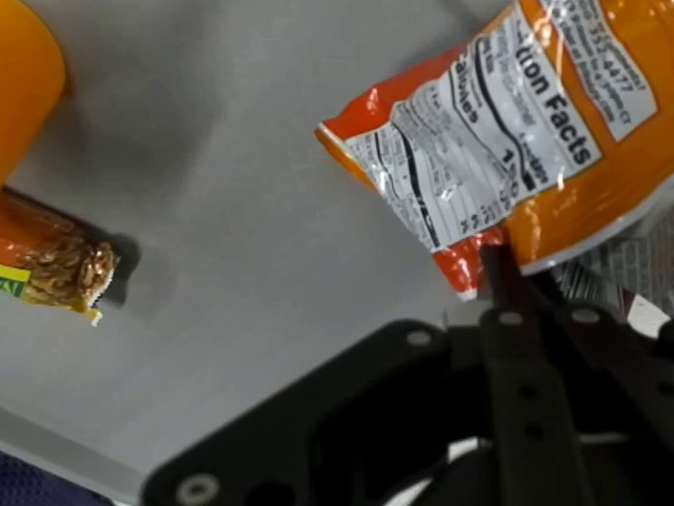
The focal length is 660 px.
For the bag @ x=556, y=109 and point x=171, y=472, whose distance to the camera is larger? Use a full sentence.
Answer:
Depth comparison of the bag @ x=556, y=109 and point x=171, y=472: the farther is the bag @ x=556, y=109.
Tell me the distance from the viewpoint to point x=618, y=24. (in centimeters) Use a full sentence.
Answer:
In camera coordinates, point x=618, y=24 has a depth of 13.0 cm.
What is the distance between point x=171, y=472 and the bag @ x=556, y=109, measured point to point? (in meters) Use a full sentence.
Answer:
The segment joining point x=171, y=472 and the bag @ x=556, y=109 has a length of 0.102 m.
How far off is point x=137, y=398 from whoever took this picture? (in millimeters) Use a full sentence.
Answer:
Point x=137, y=398 lies at roughly 404 mm from the camera.
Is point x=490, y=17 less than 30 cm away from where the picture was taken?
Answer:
Yes
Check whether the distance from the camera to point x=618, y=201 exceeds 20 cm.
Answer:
No
